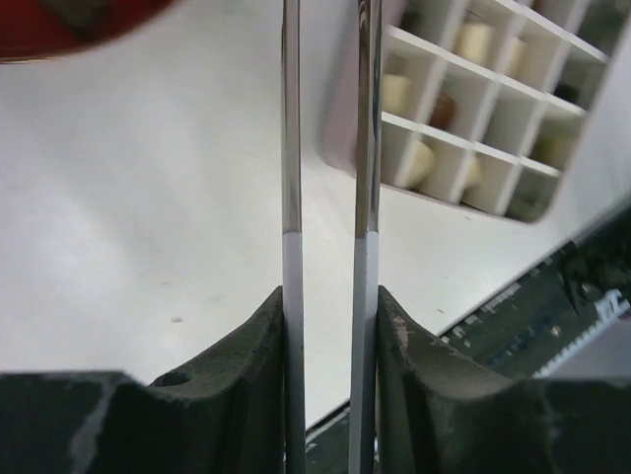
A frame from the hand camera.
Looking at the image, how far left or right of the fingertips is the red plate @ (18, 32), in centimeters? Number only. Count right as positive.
-16.6
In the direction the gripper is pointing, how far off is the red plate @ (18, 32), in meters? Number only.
0.148
